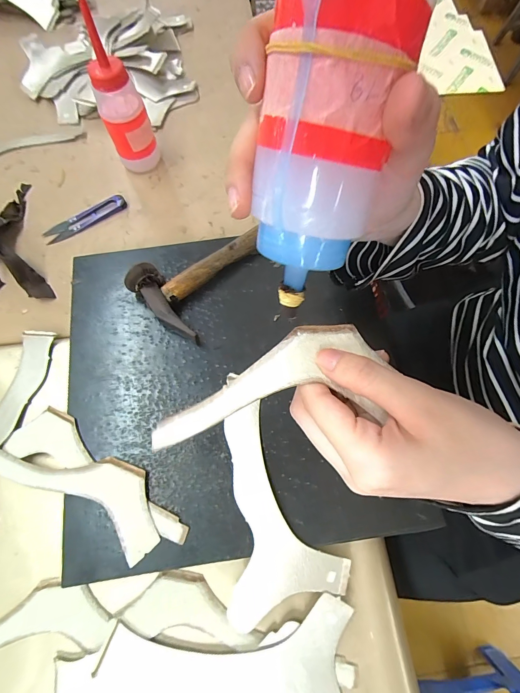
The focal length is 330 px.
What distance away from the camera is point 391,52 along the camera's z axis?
106 mm

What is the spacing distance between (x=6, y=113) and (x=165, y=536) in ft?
1.885

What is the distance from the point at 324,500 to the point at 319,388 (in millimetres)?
146

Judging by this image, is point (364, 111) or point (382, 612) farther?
point (382, 612)

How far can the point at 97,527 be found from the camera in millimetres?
261

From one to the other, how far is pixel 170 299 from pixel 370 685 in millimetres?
348

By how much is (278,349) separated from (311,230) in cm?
6.8

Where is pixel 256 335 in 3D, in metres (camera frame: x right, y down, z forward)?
(-0.003, -0.011, 0.321)

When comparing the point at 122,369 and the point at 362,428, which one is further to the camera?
the point at 122,369

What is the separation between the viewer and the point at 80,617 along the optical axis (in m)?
0.259

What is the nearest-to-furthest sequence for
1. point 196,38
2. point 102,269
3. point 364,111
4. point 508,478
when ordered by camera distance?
1. point 364,111
2. point 508,478
3. point 102,269
4. point 196,38

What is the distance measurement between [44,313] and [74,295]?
53mm

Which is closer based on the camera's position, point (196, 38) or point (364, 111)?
point (364, 111)

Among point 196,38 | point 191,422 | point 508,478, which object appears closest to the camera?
point 508,478

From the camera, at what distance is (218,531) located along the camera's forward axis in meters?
0.263

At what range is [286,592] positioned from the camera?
0.834 ft

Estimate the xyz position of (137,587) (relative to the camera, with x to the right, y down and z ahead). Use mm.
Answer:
(-98, 193, 266)

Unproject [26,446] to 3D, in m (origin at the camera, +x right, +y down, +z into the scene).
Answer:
(-0.206, 0.088, 0.293)

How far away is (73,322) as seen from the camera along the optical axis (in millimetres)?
322

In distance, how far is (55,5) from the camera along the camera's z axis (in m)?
0.511

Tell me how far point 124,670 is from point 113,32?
710mm

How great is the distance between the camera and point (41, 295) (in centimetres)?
35.6

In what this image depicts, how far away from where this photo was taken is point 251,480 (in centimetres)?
27.2
